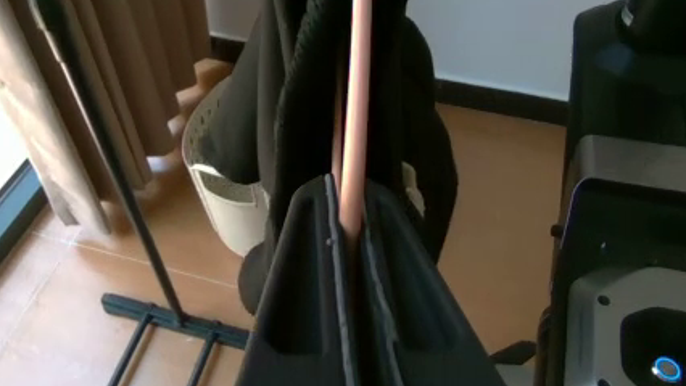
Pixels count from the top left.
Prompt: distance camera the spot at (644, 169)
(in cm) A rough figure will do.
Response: Approximately 43 cm.

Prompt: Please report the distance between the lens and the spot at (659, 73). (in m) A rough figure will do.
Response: About 0.50 m.

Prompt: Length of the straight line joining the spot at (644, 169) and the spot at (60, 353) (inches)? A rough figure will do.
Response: I'd say 46 in.

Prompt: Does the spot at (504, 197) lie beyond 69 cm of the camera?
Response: yes

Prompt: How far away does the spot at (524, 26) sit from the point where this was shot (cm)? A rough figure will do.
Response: Around 158 cm.

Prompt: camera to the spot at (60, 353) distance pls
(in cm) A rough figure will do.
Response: Depth: 112 cm.

